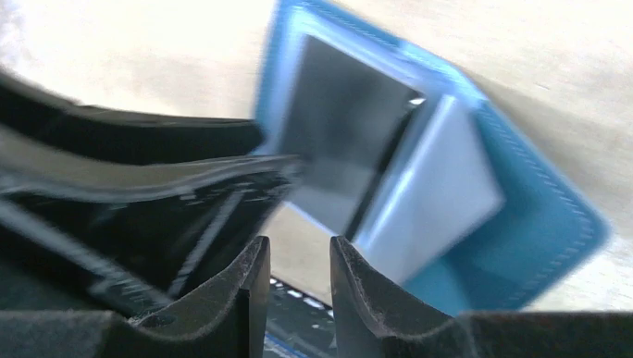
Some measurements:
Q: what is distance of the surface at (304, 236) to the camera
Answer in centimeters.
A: It's 23.9 cm away.
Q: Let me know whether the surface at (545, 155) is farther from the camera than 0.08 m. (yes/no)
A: yes
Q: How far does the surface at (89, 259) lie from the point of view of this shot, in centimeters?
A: I'd say 11.0 cm.
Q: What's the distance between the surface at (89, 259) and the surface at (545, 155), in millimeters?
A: Roughly 154 mm in a straight line.
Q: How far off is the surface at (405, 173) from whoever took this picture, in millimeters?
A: I'd estimate 171 mm.
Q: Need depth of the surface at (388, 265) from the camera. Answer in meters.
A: Approximately 0.197 m.
